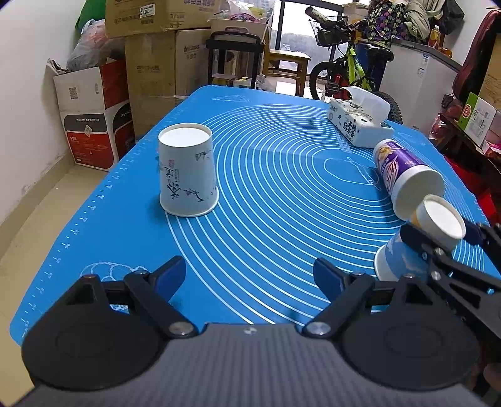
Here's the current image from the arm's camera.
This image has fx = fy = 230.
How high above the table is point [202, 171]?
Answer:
49 millimeters
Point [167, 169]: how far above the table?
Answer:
51 millimeters
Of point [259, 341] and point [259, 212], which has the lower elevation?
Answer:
Point [259, 212]
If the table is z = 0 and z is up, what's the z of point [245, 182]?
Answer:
0 millimeters
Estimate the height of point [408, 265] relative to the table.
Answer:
36 millimeters
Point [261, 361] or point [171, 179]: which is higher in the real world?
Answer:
Point [261, 361]
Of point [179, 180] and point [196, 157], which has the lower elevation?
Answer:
Point [179, 180]
